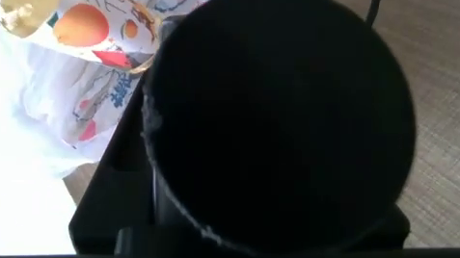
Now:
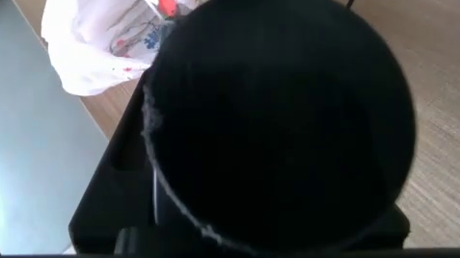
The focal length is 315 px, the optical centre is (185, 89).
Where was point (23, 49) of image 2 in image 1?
hidden
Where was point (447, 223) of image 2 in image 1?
out of view
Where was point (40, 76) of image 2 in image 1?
hidden
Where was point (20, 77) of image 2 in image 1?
hidden
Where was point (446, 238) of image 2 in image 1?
out of view
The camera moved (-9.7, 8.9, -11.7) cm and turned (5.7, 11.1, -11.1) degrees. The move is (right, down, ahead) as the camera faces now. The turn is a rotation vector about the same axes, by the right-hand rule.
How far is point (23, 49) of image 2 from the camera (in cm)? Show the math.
In image 1: hidden, so can't triangulate
Depth by eye: about 177.9 cm
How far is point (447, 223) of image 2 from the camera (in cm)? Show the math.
In image 1: out of view, so can't triangulate
Depth by eye: about 25.5 cm
